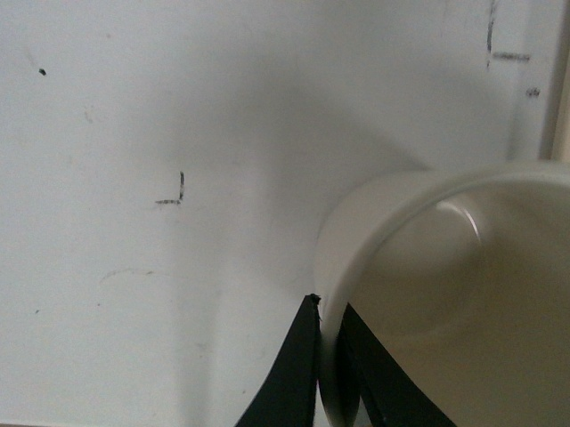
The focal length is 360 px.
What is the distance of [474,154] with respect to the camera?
0.537 ft

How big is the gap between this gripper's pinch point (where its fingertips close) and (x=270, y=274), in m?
0.070

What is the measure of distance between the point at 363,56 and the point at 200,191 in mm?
97

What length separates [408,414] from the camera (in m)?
0.060

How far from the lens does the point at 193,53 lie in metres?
0.160

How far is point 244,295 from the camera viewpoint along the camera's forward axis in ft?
0.562

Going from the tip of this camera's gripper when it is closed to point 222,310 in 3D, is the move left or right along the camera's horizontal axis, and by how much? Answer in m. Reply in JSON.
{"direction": "left", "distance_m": 0.039}

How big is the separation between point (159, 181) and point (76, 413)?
0.416ft

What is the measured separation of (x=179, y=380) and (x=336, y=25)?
0.185m

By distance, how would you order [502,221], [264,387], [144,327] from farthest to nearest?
[144,327]
[502,221]
[264,387]

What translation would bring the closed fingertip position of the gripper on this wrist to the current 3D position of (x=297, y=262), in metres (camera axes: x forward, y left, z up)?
(0.067, 0.003, 0.000)

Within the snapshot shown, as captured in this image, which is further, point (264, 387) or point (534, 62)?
point (534, 62)

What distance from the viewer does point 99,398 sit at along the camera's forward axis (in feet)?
0.584

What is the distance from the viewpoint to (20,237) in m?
0.169

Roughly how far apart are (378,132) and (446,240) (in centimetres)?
6.0

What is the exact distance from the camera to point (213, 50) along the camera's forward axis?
0.160 metres

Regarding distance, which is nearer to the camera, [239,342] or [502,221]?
[502,221]

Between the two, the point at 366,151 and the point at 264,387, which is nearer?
the point at 264,387

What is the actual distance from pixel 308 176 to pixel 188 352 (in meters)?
0.104

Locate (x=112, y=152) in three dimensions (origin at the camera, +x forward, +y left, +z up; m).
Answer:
(0.165, 0.080, 0.031)

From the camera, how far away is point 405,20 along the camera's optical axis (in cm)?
15.7

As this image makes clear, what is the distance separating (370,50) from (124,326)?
0.175 metres

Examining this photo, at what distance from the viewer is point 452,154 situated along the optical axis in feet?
0.537

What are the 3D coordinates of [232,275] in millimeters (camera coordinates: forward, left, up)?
(170, 25, -27)

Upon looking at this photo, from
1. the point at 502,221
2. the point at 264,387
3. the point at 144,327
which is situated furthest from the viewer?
the point at 144,327

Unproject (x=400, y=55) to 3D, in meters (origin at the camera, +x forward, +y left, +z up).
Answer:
(0.159, -0.052, 0.074)

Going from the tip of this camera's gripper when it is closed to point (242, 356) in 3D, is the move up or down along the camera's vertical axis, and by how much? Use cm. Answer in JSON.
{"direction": "down", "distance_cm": 4.6}
